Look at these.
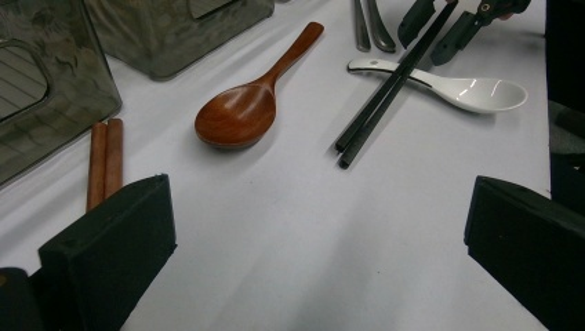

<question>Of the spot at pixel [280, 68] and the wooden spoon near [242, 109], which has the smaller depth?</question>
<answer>The wooden spoon near [242, 109].</answer>
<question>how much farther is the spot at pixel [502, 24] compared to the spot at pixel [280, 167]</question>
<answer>17.8 cm.</answer>
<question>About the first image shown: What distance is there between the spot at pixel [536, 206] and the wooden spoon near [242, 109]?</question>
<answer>15.1 cm.</answer>
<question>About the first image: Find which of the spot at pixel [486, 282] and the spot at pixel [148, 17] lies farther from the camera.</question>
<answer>The spot at pixel [148, 17].</answer>
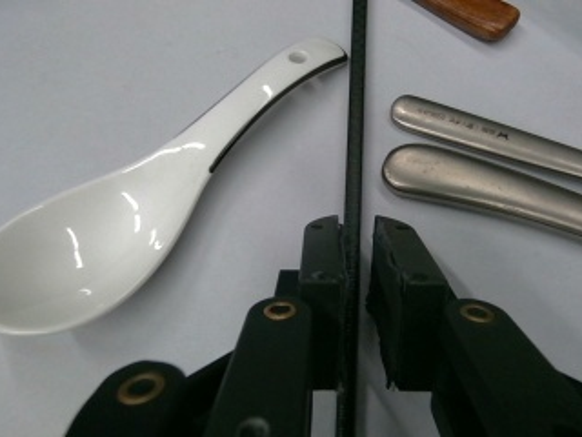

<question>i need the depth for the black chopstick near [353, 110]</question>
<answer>13.2 cm.</answer>
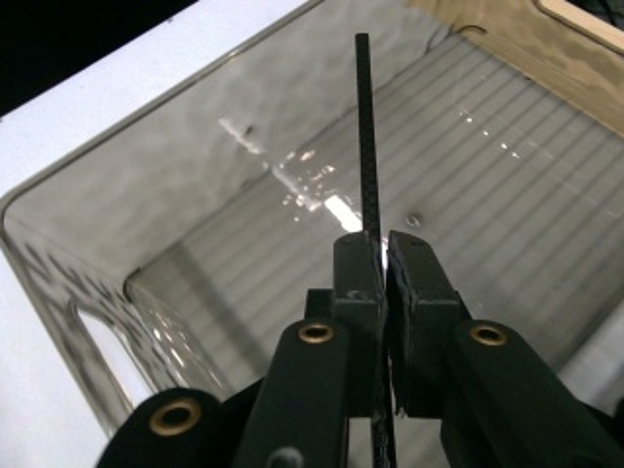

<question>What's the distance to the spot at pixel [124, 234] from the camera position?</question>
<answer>19.3 cm.</answer>
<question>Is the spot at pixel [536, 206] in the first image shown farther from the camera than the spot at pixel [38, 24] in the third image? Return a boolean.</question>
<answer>False</answer>
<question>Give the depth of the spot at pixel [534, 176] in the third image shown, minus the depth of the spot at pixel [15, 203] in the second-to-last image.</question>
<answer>6.5 cm.</answer>
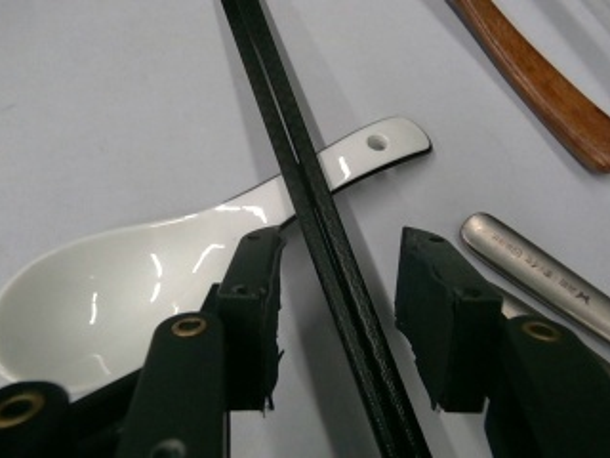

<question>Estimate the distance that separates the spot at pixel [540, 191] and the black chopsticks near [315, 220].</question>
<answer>7.5 cm.</answer>
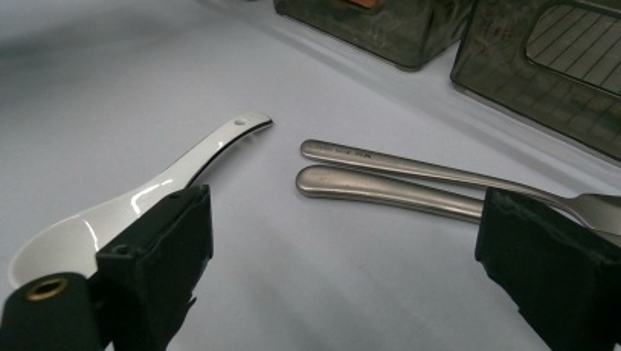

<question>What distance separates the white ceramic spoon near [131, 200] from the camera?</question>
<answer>14.8 cm.</answer>
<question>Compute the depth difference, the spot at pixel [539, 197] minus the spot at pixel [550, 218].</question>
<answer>7.8 cm.</answer>
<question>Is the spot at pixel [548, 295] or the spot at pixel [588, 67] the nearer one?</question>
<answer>The spot at pixel [548, 295].</answer>
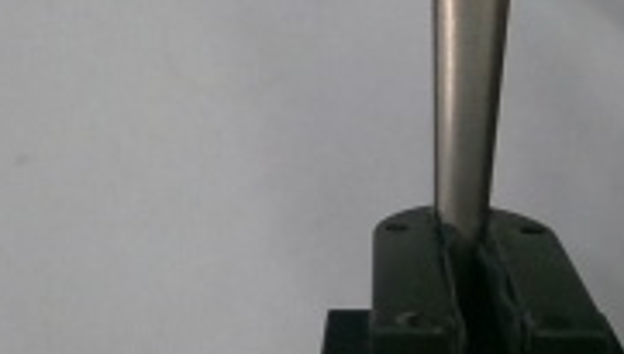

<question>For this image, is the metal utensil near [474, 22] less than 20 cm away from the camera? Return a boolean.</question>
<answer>True</answer>
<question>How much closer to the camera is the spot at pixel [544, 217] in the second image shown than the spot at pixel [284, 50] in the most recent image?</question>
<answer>7.4 cm.</answer>
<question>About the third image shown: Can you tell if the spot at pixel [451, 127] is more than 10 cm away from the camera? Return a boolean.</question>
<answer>True</answer>
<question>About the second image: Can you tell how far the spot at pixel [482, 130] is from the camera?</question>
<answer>12.0 cm.</answer>
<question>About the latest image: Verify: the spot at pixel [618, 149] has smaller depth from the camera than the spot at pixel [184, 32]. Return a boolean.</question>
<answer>True</answer>
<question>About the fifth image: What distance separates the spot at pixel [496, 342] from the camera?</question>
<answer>11.6 cm.</answer>
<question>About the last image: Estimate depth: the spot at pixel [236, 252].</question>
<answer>16.0 cm.</answer>
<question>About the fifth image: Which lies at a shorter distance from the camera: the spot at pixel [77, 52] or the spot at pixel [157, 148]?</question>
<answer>The spot at pixel [157, 148].</answer>
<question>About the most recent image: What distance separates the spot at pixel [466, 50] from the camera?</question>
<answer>8.7 cm.</answer>
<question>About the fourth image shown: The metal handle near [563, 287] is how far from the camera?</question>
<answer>11.4 cm.</answer>
